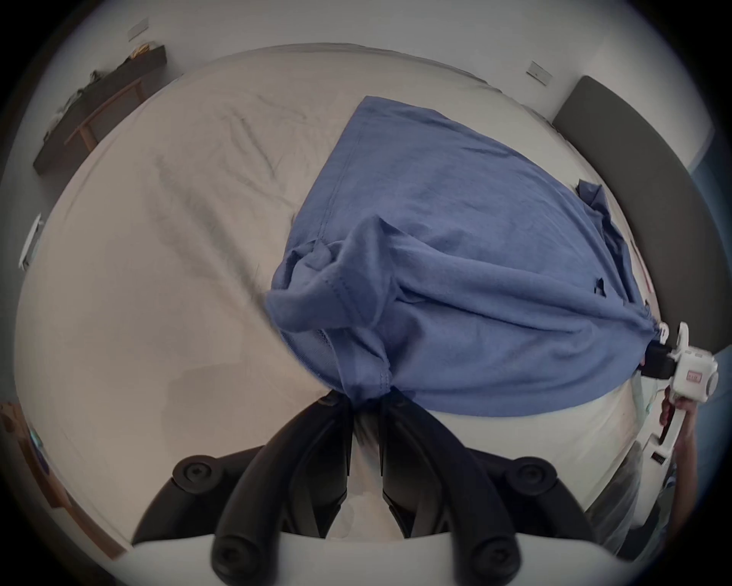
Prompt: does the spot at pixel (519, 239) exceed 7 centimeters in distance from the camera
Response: yes

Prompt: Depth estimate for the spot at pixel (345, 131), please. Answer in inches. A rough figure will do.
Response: 7

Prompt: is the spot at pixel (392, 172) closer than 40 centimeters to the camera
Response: yes

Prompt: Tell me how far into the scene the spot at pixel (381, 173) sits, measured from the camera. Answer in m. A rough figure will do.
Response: 0.16

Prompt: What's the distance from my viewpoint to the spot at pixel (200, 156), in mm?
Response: 146

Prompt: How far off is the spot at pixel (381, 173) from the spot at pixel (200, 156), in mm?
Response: 184

